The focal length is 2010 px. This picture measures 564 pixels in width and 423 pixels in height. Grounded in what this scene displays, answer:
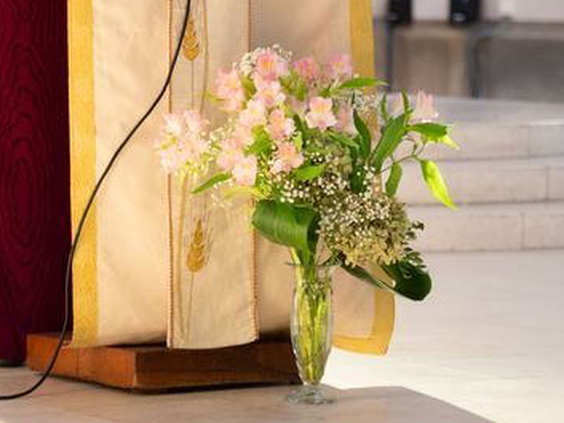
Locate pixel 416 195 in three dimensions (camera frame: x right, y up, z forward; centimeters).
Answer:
(55, 6, 816)

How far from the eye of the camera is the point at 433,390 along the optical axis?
493cm

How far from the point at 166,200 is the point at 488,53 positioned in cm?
872

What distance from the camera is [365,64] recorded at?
15.8 feet

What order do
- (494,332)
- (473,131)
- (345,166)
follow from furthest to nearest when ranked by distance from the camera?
(473,131) → (494,332) → (345,166)

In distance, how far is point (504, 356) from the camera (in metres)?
5.45

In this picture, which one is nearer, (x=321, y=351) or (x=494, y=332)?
(x=321, y=351)

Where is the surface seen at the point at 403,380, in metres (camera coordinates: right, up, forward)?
(0.31, -0.43, 5.06)

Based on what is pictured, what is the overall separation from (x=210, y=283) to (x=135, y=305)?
0.60 feet

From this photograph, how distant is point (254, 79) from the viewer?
4445mm

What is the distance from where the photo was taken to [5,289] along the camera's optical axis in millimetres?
4948

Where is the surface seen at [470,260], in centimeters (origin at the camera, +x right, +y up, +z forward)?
(71, -19, 752)

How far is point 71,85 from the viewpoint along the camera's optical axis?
464cm

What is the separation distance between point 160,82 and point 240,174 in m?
0.38

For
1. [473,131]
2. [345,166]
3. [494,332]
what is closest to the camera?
[345,166]

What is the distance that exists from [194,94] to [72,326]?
65 centimetres

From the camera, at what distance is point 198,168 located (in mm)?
4515

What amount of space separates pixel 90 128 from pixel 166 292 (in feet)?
1.37

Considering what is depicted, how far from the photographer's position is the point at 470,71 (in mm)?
13232

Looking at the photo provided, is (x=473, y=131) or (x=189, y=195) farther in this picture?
(x=473, y=131)

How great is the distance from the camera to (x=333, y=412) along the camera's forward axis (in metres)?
4.57

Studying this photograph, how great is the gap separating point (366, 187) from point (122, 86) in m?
0.61

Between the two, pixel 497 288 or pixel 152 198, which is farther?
pixel 497 288
